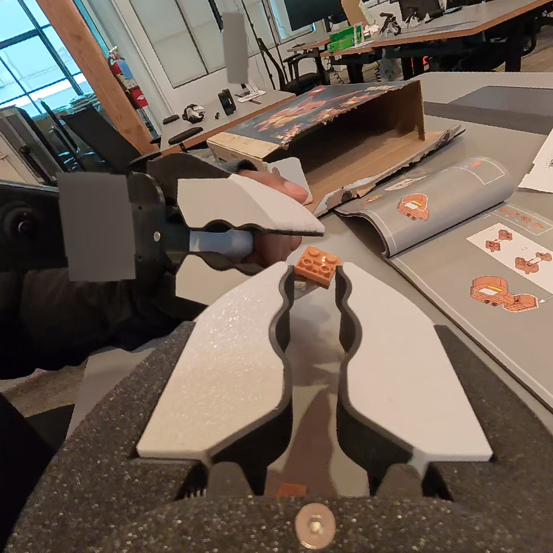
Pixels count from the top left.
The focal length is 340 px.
Q1. Does the torn cardboard box at (348, 141) appear closer to the camera than the point at (436, 36) in this picture? (yes/no)
A1. Yes.

Q2. Which one's further back, the small orange studded brick at (316, 266) or the open instruction booklet at (523, 303)? Reply in plain English.
A2. The open instruction booklet is the farther one.

Q3. What distance separates the point at (289, 382) from the open instruction booklet at (523, 303)? (Unit: centimetres) Reply in plain English.
A3. 21.0 centimetres or so.

